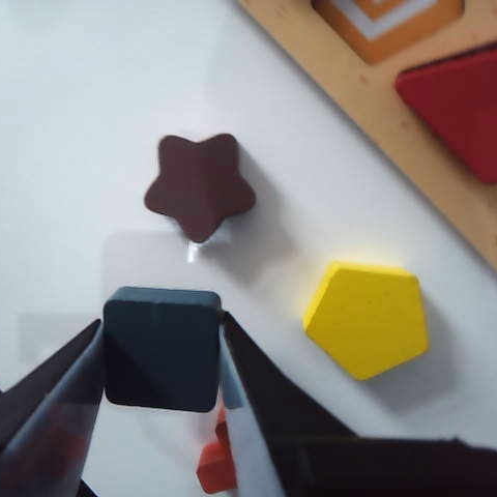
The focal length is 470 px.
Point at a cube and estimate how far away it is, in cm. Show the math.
Location: (163, 347)
Edges: (160, 408), (162, 289)
Size in the image = √((162 - 160)² + (408 - 289)²) = 119 px
Physical size ≈ 2.9 cm
Depth = focal length · physical size / size in the image = 470 · 2.9 / 119 = 11.5 cm
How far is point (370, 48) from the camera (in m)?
0.124
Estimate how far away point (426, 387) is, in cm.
15.2
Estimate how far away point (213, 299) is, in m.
0.115
